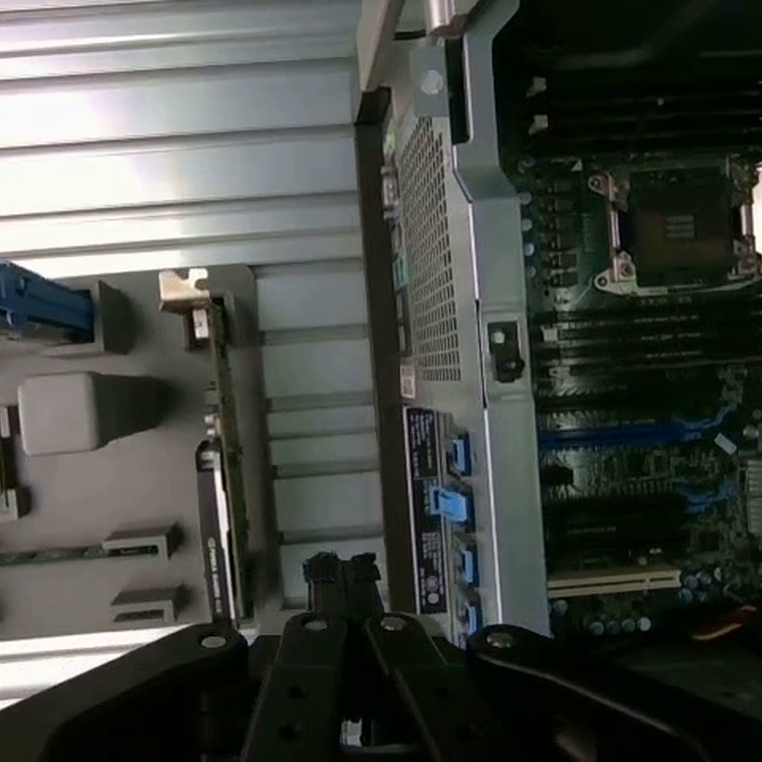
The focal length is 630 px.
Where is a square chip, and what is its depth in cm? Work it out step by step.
Location: (680, 213)
Edges: (678, 174), (683, 283)
Size in pixels = sqrt((683 - 678)**2 + (283 - 174)**2) = 109 px
True size ~ 6.2 cm
Depth = focal length * true size / size in pixels = 630 * 6.2 / 109 = 35.8 cm
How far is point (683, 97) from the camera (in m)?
0.350
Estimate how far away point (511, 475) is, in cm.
20.4
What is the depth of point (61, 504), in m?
0.364
